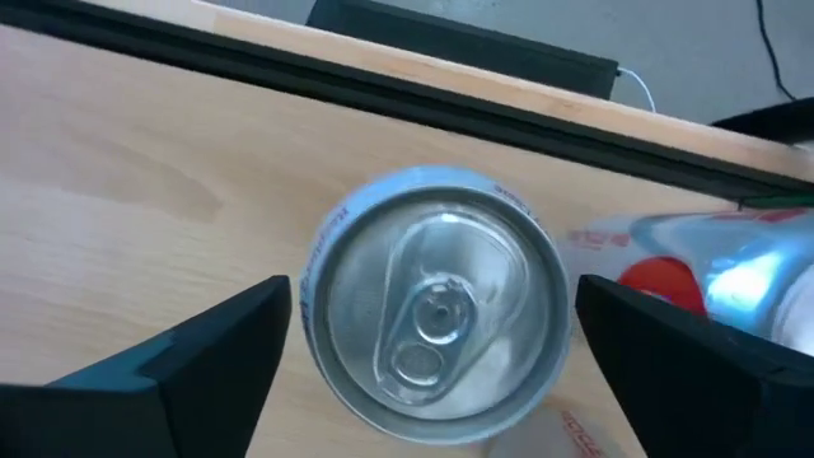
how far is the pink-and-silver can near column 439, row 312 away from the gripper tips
1.7 centimetres
